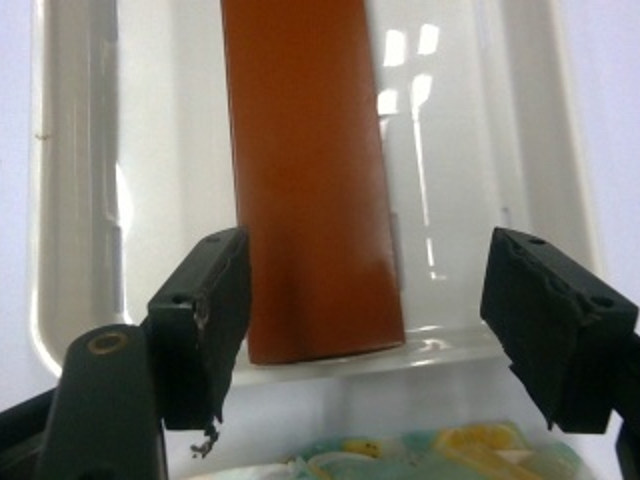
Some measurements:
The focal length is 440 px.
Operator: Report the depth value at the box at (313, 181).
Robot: 134 mm
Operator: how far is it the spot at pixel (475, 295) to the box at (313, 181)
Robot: 104 mm
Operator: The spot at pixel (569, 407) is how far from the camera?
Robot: 73 mm
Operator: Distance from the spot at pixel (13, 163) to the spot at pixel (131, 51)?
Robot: 67 mm
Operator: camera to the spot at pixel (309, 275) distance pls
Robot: 131 mm
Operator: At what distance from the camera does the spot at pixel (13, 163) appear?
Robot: 178 mm
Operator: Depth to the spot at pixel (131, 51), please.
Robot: 186 mm
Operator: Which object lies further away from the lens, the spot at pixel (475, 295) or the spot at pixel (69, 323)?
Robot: The spot at pixel (475, 295)
